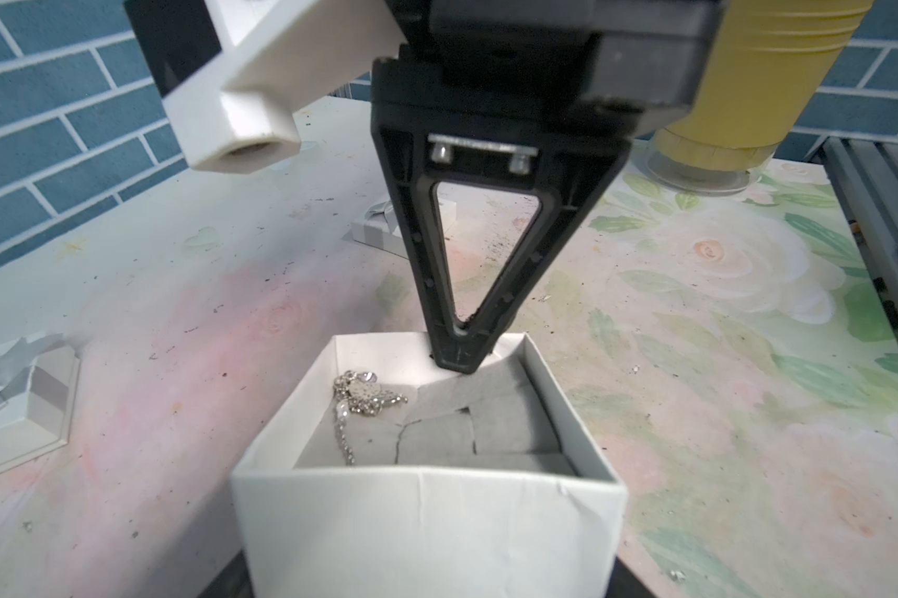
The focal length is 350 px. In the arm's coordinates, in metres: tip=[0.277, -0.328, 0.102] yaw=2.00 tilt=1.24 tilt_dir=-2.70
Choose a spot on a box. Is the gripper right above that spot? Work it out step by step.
Box: at (456, 543)
Spot straight below the gripper: (430, 585)
Gap right in the image ≈ 0.007 m
Gap up in the image ≈ -0.013 m (measured parallel to the ground, though from here the point appears above the landing spot)
Image right, in the arm's axes = (cos(yaw), sin(yaw)) = (cos(2.00), sin(2.00)) = (-0.416, 0.909)
Image up, in the arm's axes = (-sin(yaw), cos(yaw)) = (-0.909, -0.416)
Move = gap right × image right + gap up × image up = 0.007 × (-0.416, 0.909) + (-0.013) × (-0.909, -0.416) = (0.009, 0.012) m
Goal = tip + move = (0.277, -0.328) + (0.009, 0.012) = (0.286, -0.316) m
Distance to move = √(0.009² + 0.012²) = 0.015 m
Lined up (within 0.02 m)? 0.015 < 0.02, so yes
